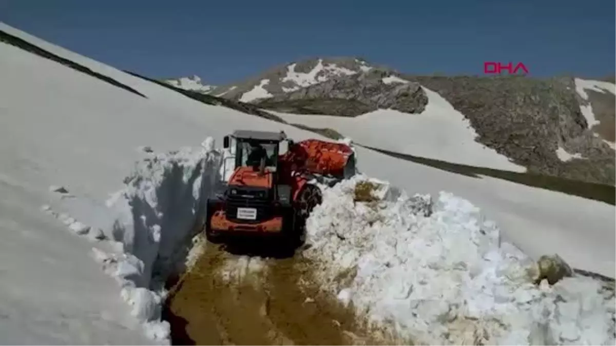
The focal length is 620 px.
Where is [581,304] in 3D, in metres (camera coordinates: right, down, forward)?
(4.09, 1.96, 9.27)

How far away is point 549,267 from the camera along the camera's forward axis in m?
10.2

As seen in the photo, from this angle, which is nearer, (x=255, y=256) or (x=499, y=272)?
(x=499, y=272)

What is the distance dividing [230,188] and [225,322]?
4338mm

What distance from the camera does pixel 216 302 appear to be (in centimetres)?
1136

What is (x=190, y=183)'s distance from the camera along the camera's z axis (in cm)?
1727

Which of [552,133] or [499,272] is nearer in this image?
[499,272]

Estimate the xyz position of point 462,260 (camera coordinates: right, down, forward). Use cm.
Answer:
(261, 148, 1047)

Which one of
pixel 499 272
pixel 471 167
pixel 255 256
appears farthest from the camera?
pixel 471 167

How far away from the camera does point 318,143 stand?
18875 mm

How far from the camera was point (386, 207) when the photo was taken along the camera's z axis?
14609 millimetres

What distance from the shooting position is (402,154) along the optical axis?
165ft

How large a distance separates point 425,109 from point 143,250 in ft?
204

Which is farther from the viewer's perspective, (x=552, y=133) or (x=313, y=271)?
(x=552, y=133)

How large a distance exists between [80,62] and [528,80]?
5121cm

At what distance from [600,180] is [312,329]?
183 feet

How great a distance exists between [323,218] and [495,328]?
21.0ft

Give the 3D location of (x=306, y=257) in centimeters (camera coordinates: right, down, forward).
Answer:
(-4, 191, 1408)

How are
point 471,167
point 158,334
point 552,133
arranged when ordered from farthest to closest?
point 552,133 > point 471,167 > point 158,334

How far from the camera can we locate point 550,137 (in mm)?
66062

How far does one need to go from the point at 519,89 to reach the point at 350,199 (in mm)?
61644

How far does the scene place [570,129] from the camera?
2724 inches

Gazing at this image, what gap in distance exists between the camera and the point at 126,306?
827cm
